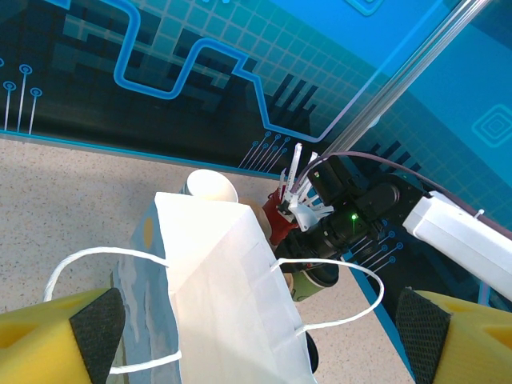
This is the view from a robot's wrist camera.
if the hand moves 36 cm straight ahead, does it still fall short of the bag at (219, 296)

No

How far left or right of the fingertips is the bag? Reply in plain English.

The side offset from the fingertips to the bag works out to 4.9 cm to the left.

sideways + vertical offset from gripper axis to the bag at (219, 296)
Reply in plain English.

To center the bag at (219, 296) on the tool axis, the gripper moves 4.9 cm to the left and 21.2 cm down.

